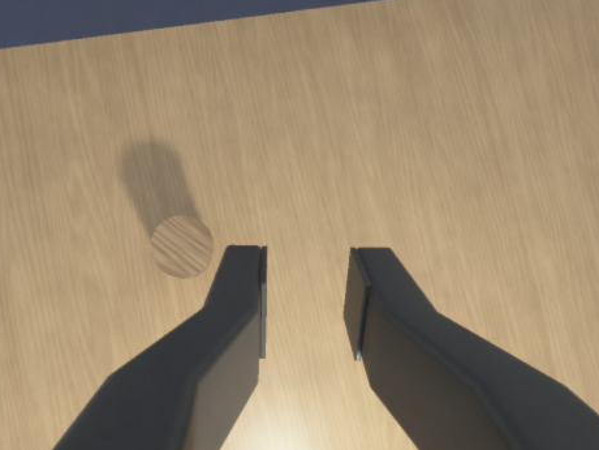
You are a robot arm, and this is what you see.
| farther one between the cylinder at pixel (182, 247) and the spot at pixel (117, 318) | spot at pixel (117, 318) |
| depth of the spot at pixel (387, 1) (centimeters) | 52.5 |
| farther from lens, the spot at pixel (48, 307) or the spot at pixel (567, 172) | spot at pixel (567, 172) |
| d(the spot at pixel (182, 59), the cylinder at pixel (182, 247)) (centimeters) | 22.9 |
| camera depth of the spot at pixel (580, 125) (centimeters) | 56.3 |
| the spot at pixel (48, 307) distance from the spot at pixel (580, 125) (centimeters) | 65.1 |
| Euclidean the spot at pixel (512, 317)–the spot at pixel (387, 1) (centimeters) | 39.8 |
